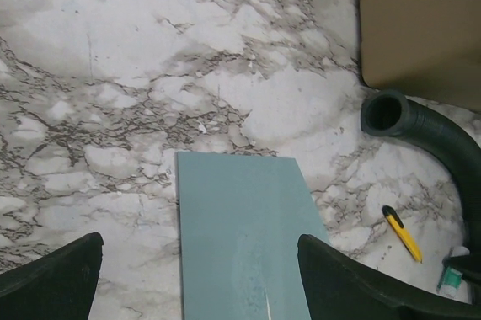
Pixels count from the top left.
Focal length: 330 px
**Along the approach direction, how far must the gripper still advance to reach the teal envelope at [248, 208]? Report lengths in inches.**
4.3 in

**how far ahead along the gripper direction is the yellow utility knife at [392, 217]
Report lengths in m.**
0.168 m

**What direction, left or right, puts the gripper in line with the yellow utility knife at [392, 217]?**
right

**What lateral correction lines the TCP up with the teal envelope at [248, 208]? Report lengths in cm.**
right by 3.8 cm

